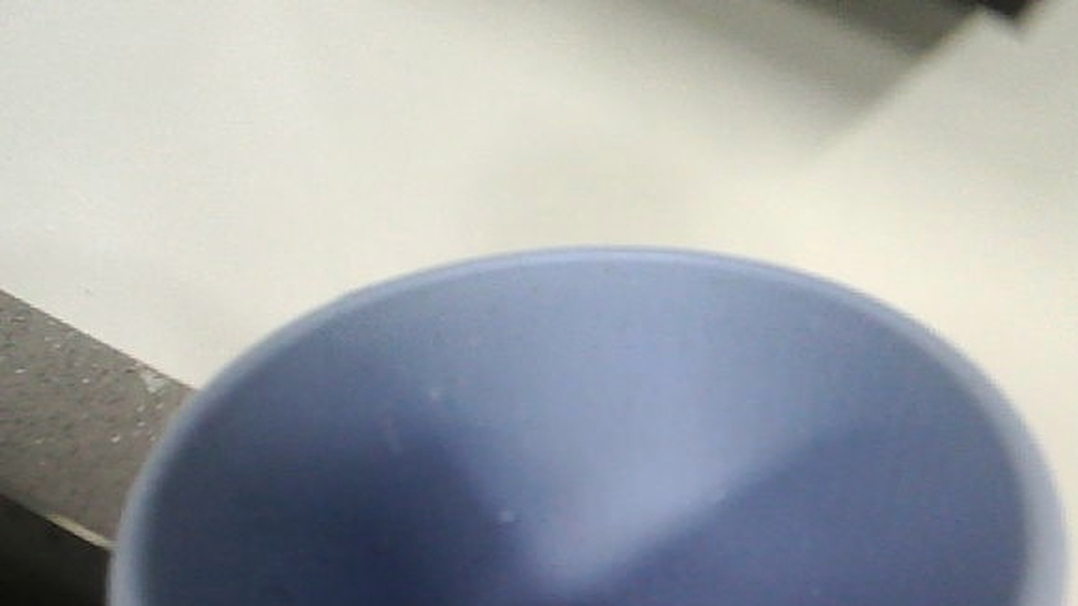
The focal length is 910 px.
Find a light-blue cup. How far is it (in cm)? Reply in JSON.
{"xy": [597, 597], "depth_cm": 14.0}
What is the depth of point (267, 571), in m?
0.105
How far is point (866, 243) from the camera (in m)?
0.322
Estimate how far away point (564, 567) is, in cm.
13.8
